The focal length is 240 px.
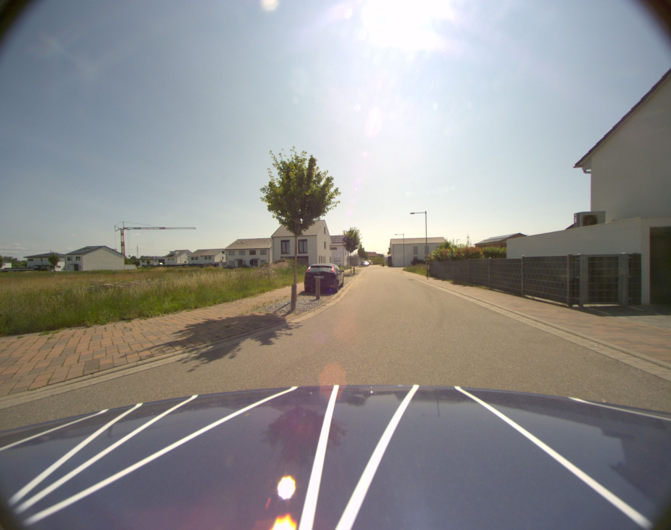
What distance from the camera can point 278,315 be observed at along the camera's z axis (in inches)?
297

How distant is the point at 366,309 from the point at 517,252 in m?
8.63

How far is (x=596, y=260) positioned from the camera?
21.3 feet

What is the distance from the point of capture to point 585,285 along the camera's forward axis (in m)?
6.54

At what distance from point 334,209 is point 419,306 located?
4.78 metres

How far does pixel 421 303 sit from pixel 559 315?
3.90 m

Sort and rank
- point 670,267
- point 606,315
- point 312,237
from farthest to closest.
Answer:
point 312,237 > point 670,267 > point 606,315

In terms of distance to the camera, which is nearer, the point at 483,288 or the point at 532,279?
the point at 532,279

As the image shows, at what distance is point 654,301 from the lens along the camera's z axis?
6516 mm

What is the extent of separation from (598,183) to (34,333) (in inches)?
788

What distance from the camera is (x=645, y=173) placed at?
28.7 feet

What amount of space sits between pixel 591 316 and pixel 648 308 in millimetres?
1859

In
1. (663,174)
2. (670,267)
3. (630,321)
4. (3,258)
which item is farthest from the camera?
(3,258)

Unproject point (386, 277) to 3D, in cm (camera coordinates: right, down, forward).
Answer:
(489, 98, 2302)

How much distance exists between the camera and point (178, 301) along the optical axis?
816 cm

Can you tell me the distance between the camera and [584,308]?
6.57 m

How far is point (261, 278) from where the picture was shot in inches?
653

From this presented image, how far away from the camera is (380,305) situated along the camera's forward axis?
899 cm

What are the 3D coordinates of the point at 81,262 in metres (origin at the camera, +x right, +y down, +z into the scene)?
(-86.26, -1.92, 79.47)

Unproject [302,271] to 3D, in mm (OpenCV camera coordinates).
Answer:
(-3798, 422, 26224)

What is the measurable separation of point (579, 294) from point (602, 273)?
876mm

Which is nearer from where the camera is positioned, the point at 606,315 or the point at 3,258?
the point at 606,315

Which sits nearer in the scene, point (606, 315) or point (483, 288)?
point (606, 315)
